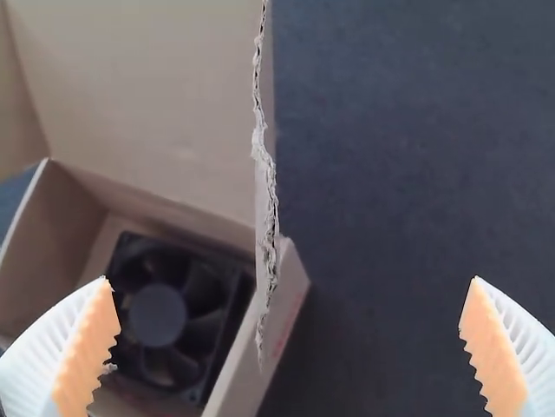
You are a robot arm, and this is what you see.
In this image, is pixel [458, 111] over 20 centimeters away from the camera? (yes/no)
Yes.
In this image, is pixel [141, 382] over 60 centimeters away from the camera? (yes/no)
No.
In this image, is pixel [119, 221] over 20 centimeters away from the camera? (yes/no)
Yes.
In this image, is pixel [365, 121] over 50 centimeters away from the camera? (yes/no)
No.
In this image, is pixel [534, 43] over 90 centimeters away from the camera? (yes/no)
No.
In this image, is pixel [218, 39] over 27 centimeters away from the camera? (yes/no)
No.
